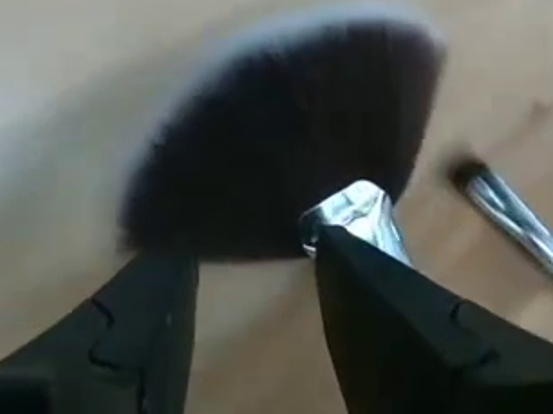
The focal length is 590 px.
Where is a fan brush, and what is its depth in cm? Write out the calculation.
Position in the image: (284, 156)
Edges: (276, 17), (287, 255)
Apparent size = sqrt((287 - 276)^2 + (255 - 17)^2) = 238 px
True size: about 5.3 cm
Depth = focal length * true size / apparent size = 590 * 5.3 / 238 = 13.1 cm
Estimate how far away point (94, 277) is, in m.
0.112
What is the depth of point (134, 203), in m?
0.117
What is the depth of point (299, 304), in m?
0.122
